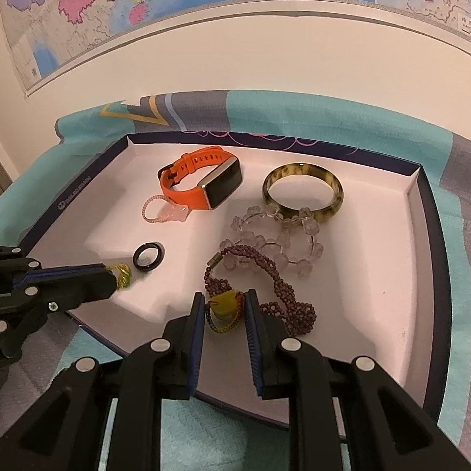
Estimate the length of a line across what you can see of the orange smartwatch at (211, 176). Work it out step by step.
True size ≈ 6.2 cm
Opposite edges: (163, 192), (240, 168)
Apparent size = √((240 - 163)² + (192 - 168)²) = 81 px
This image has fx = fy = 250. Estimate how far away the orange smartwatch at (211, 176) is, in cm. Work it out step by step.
Depth = focal length × true size / apparent size = 250 × 6.2 / 81 = 19.1 cm
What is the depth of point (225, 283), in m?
0.14
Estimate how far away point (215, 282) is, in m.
0.14
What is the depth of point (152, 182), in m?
0.22
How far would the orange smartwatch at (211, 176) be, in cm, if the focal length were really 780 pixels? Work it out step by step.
Depth = focal length × true size / apparent size = 780 × 6.2 / 81 = 59.7 cm
